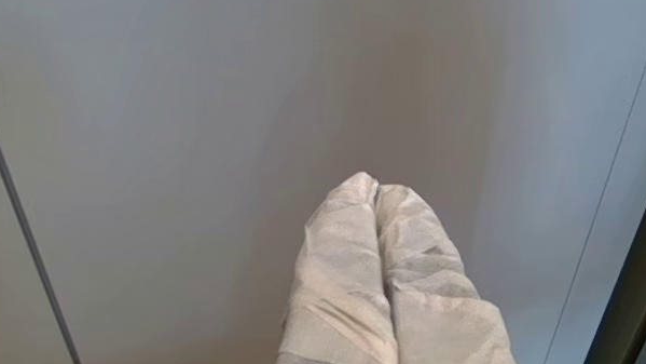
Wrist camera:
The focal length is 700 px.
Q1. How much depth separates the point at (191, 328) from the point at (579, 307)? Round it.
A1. 9 inches

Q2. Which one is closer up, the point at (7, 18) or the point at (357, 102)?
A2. the point at (7, 18)

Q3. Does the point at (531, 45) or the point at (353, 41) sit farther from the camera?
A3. the point at (531, 45)

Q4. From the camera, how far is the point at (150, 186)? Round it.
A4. 16 inches

